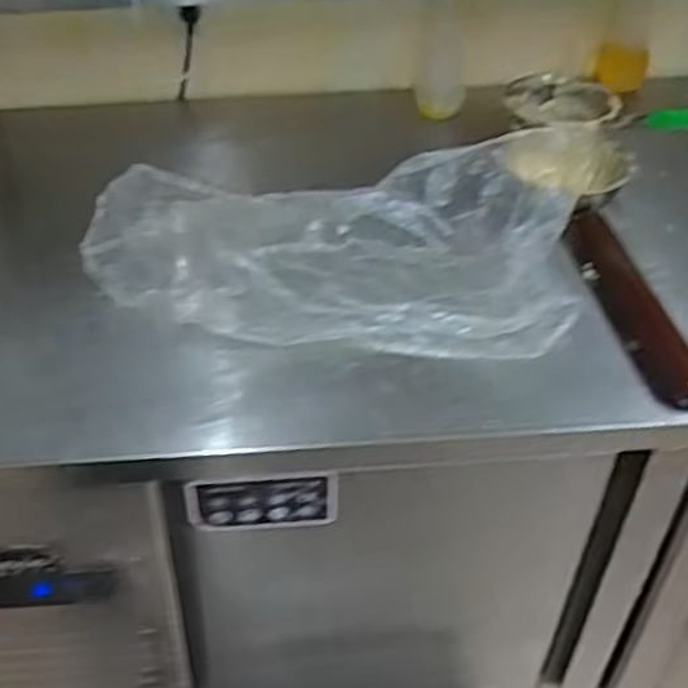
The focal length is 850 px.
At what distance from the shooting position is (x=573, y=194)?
1.076 m

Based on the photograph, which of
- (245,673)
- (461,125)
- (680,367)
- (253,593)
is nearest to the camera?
(680,367)

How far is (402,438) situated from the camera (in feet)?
2.823

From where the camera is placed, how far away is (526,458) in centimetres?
90.0

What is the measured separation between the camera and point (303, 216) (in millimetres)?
1090

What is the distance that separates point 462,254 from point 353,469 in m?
0.329

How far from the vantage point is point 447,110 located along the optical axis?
1364 mm

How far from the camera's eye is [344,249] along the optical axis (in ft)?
3.410

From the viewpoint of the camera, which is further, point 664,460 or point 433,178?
point 433,178

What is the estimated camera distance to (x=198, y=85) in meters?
1.437

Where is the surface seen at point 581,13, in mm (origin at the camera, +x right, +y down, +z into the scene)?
(351, -490, 1290)

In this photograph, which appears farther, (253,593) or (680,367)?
(253,593)

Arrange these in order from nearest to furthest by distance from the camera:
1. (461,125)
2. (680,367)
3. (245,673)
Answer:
(680,367) → (245,673) → (461,125)

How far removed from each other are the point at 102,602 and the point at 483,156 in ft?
2.347

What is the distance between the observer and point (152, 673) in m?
1.120

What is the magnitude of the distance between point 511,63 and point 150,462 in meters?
0.943

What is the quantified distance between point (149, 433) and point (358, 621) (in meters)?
0.407

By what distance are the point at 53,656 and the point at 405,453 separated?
1.835 feet

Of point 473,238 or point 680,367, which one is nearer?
point 680,367

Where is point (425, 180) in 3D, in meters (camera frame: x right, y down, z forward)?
(0.101, -0.205, 1.073)

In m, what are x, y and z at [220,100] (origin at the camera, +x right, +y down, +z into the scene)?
(-0.219, -0.432, 1.496)

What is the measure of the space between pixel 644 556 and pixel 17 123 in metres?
1.233

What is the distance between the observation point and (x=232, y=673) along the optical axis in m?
1.137
